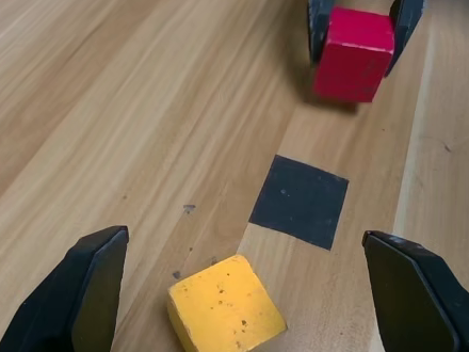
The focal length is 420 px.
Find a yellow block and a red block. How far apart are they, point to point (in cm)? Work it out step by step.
Yellow block: pixel (226, 320), depth ≈ 17.4 cm
Red block: pixel (359, 45), depth ≈ 26.3 cm
Gap across the image ≈ 17.4 cm
Depth gap = 26.3 - 17.4 = 8.9 cm
Straight-line distance = √(gap across the image² + depth gap²) = √(17.4² + 8.9²) = 19.5 cm
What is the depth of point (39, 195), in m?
0.248
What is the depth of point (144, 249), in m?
0.234
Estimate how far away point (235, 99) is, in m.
0.300
